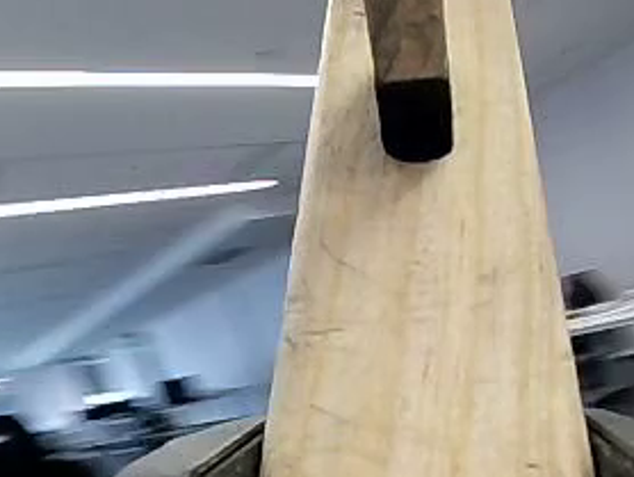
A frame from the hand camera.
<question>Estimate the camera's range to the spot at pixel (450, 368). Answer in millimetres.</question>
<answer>87 mm</answer>
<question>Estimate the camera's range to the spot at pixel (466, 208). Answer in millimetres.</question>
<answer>105 mm</answer>
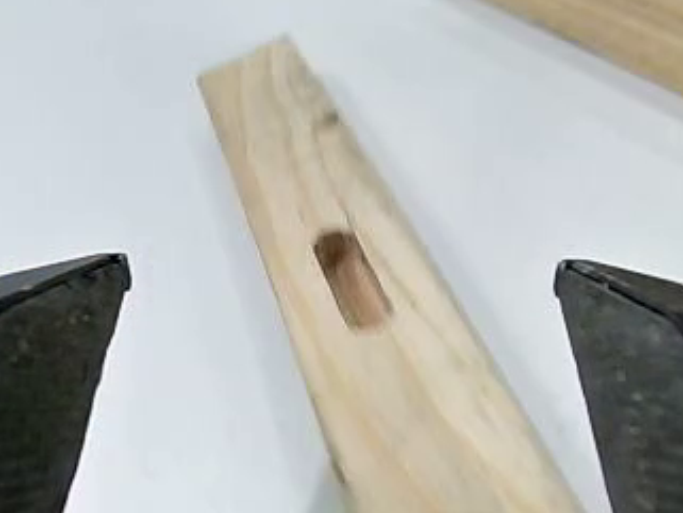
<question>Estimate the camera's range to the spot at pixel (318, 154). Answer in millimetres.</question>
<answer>170 mm</answer>
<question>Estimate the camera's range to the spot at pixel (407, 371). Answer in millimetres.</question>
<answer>127 mm</answer>
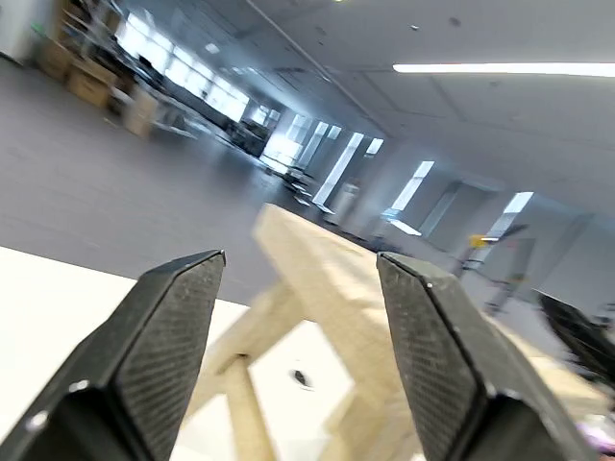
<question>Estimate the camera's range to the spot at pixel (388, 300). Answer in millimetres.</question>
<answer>91 mm</answer>
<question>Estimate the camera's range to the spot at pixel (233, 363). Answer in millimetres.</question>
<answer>212 mm</answer>
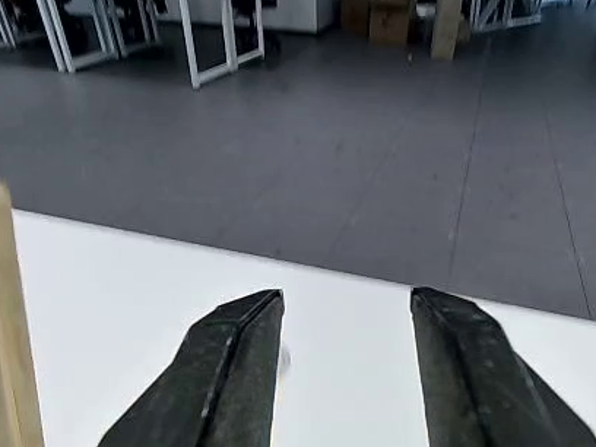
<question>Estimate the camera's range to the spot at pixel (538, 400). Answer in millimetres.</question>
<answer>54 mm</answer>
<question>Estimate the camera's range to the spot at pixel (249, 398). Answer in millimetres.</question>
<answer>69 mm</answer>
